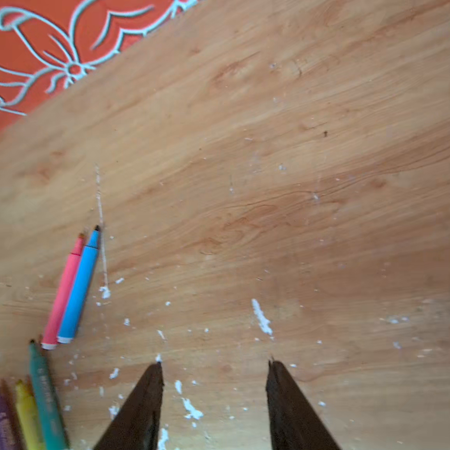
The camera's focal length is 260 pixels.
Q1. Find the left/right offset of the green pen seen at (46, 404) relative to the tips of the gripper. [mm] Answer in JSON. Positive means right.
A1. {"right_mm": -167}

Q2. How far is the green pen seen at (46, 404) in front of your fingers, counting only the gripper's forward direction? [mm] Answer in JSON.
A2. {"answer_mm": 99}

Q3. Looking through the gripper camera, what's the vertical distance between the gripper's aim line and the green pen seen at (46, 404)? [mm] Answer in JSON. Count up as positive.
A3. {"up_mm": -180}

